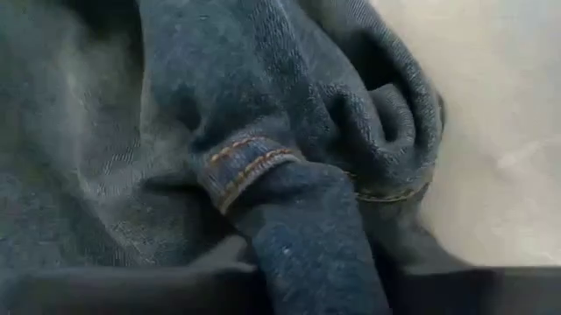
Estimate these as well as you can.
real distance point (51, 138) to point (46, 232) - 4 cm.
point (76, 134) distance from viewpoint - 13 cm.
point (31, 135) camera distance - 13 cm.
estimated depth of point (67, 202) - 12 cm.
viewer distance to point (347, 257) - 6 cm.
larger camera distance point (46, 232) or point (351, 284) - Point (46, 232).
